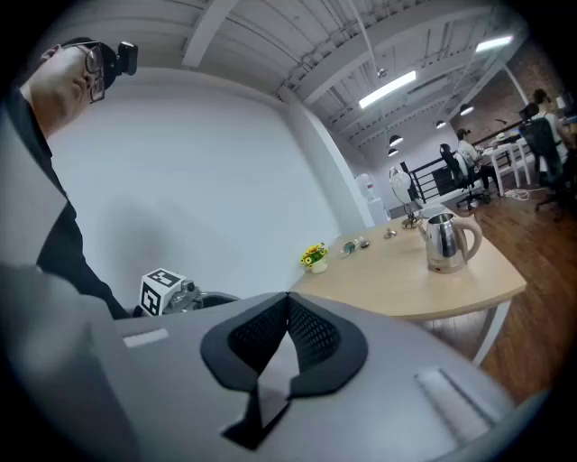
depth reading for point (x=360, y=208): 59.7 in.
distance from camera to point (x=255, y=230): 31.0 in.
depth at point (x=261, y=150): 41.2 in.
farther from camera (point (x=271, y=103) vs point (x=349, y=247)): Point (x=271, y=103).
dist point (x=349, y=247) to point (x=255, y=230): 24.6 in.
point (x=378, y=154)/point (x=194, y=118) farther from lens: Point (x=378, y=154).
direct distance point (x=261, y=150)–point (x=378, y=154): 219.4 in.
